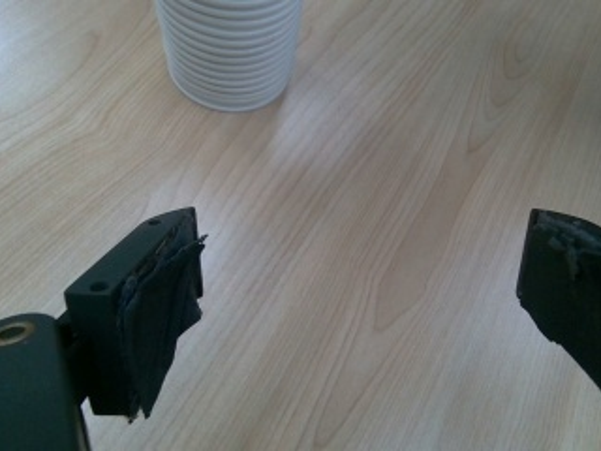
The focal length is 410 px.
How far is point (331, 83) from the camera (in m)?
0.251
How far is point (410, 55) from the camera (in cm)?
27.3
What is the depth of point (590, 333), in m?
0.080
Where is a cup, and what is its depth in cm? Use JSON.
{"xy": [230, 38], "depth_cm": 18.4}
